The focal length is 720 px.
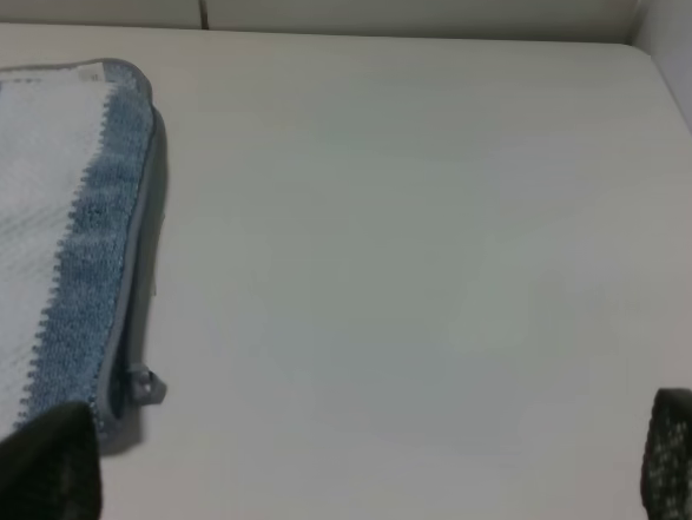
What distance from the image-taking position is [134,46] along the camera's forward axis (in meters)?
0.647

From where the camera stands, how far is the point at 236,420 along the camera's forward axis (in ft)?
1.339

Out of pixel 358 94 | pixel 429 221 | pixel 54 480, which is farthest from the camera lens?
pixel 358 94

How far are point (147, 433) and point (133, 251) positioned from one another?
12.0 centimetres

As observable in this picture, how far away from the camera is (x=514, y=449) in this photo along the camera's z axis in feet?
1.318

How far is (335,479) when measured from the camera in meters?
0.387

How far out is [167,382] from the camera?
0.423 m

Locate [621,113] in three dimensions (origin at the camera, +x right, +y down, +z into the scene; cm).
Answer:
(23.3, -12.4, 61.1)

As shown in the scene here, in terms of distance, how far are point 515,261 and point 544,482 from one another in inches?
6.30

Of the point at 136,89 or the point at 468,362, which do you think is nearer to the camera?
the point at 468,362

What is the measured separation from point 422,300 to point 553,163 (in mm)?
180

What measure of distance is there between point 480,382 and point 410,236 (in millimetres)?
124

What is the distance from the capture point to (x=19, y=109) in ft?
1.829

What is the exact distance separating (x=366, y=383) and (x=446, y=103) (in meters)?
0.288

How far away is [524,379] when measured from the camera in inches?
17.02

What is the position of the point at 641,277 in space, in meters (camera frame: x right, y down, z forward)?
(0.201, 0.012, 0.491)

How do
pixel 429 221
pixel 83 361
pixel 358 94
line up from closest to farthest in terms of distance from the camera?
pixel 83 361
pixel 429 221
pixel 358 94

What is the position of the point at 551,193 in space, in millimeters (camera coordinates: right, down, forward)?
(155, -50, 542)

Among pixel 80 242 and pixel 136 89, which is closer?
pixel 80 242

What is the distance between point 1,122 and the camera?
1.793 feet

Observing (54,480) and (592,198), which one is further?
(592,198)

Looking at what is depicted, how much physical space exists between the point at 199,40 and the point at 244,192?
20.6cm

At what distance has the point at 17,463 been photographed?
8.9 cm
